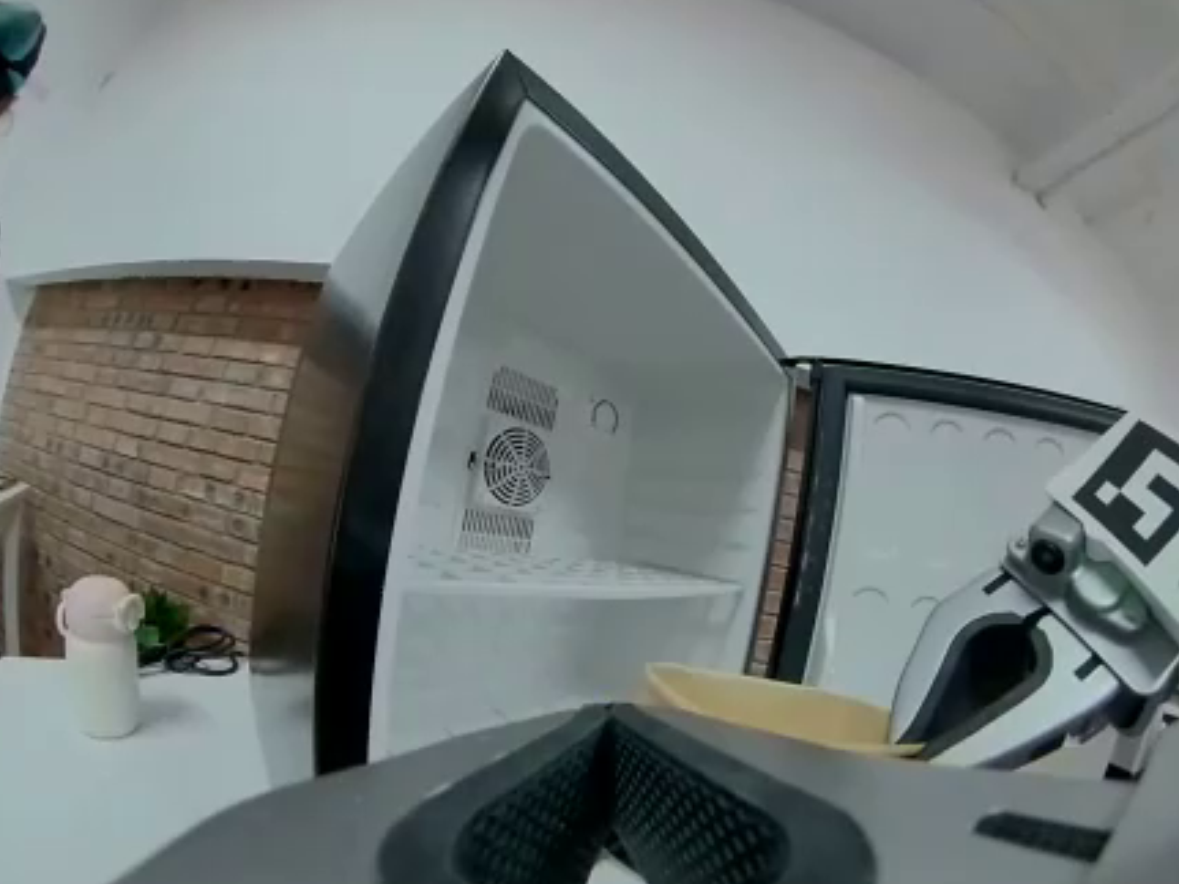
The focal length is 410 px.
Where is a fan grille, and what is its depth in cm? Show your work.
Position in the image: (518, 466)
Opposite edges: (515, 428), (515, 504)
Size in pixels = 504 − 428 = 76 px
True size ≈ 7.8 cm
Depth = focal length × true size / size in pixels = 410 × 7.8 / 76 = 42.1 cm
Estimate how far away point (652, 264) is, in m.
0.269
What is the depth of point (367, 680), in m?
0.136
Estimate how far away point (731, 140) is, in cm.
84.9
